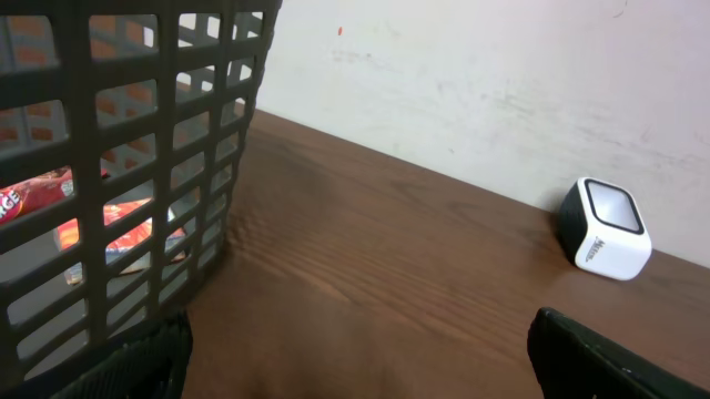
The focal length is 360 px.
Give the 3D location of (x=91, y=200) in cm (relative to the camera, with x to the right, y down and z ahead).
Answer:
(-10.5, 0.0, 14.0)

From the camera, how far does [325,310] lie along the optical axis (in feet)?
1.007

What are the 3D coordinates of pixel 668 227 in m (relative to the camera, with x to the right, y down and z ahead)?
(0.489, 0.044, 0.560)

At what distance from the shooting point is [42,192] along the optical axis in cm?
28.3

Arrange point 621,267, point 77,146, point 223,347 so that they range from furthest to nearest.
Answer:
point 621,267 > point 223,347 > point 77,146

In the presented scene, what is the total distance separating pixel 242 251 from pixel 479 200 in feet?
1.214

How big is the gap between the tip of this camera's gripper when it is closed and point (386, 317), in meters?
0.235

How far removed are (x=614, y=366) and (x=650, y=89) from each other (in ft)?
1.885

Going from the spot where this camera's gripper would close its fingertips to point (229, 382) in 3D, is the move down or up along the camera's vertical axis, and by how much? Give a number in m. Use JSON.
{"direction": "down", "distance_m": 0.088}

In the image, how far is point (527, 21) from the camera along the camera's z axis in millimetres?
483

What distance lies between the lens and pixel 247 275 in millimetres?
318

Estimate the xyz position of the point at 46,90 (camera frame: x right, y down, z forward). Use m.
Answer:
(-0.092, -0.032, 0.105)

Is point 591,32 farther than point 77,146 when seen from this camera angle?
Yes

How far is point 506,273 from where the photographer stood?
0.415m

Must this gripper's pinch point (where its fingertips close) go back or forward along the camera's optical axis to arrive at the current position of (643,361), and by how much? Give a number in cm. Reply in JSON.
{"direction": "back", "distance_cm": 2.9}

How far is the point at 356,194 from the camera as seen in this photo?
0.479 m

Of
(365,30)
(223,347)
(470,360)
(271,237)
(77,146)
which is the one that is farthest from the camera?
(365,30)

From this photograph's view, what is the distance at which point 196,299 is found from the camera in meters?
0.283

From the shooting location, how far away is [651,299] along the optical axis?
44.6cm

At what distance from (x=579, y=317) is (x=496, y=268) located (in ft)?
0.315

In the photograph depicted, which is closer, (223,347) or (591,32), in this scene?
(223,347)

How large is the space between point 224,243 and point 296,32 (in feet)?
1.254

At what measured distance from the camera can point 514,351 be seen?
32.1cm

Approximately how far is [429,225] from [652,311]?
0.921 feet

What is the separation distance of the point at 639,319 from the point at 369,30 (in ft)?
1.680

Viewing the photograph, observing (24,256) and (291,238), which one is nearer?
(24,256)

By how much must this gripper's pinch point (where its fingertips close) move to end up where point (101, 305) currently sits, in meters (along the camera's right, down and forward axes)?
(-0.126, 0.019, 0.081)
